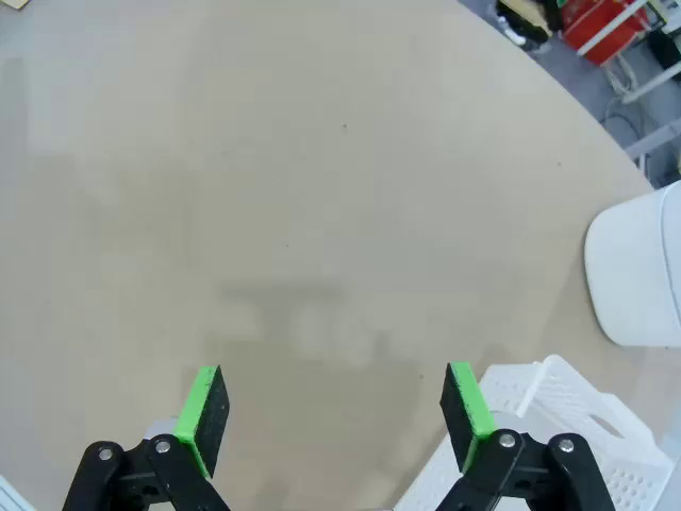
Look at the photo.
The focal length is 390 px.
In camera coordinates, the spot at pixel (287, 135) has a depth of 26.1 centimetres.
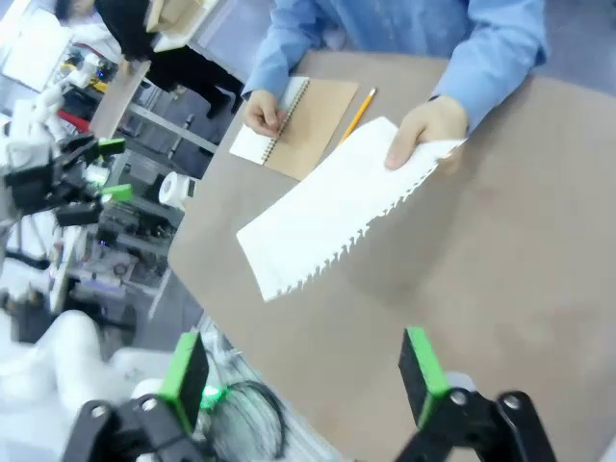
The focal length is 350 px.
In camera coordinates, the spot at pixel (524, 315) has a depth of 32.8 centimetres.
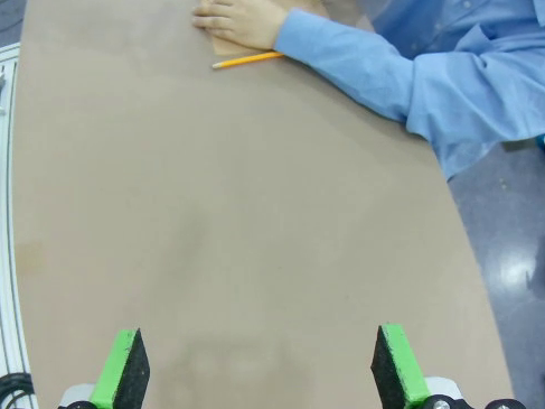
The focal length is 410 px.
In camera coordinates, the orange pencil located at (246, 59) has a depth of 57.5 centimetres.
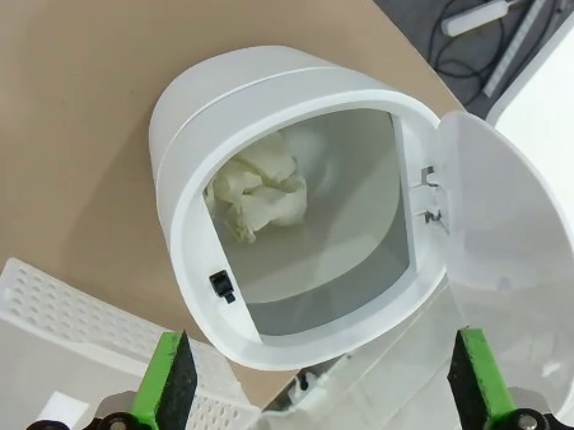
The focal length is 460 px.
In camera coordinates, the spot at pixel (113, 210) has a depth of 29.8 centimetres.
